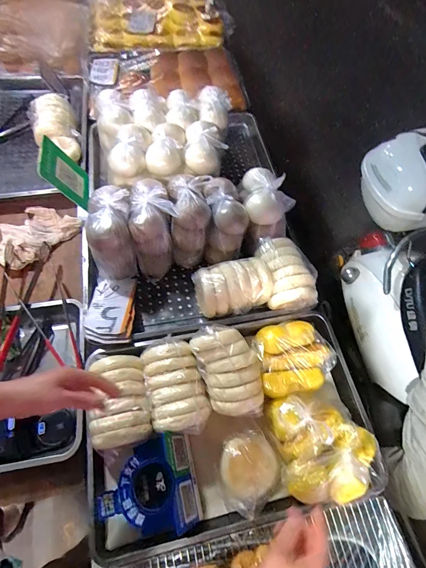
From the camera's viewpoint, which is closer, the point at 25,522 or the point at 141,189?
the point at 141,189

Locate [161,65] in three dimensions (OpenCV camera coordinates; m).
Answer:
(-0.196, -0.840, 1.176)

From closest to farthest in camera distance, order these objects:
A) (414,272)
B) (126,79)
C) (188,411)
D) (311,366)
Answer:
(188,411) < (311,366) < (414,272) < (126,79)

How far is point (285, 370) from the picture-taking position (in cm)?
69.1

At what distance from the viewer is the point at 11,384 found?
1.405ft

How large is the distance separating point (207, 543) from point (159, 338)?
0.40 meters

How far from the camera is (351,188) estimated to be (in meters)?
1.30

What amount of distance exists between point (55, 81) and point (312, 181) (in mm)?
1010

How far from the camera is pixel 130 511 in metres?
0.48

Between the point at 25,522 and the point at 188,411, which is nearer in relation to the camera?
the point at 188,411

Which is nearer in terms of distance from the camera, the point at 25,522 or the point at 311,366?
the point at 311,366

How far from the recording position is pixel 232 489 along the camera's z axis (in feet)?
2.01

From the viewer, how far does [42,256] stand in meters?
0.80

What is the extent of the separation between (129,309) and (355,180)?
1100 mm

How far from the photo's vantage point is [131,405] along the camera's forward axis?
599mm

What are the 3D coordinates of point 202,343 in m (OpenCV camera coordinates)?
(-0.023, 0.128, 0.653)

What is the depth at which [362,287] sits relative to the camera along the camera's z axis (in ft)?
4.01

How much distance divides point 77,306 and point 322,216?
1113 millimetres

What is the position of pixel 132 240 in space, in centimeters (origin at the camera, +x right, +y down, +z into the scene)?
(-19.4, -10.5, 73.6)

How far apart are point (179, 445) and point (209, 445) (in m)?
0.13

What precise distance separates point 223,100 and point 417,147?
631 millimetres

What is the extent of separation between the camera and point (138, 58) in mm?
1116

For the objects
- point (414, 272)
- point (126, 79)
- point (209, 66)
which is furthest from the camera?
point (209, 66)
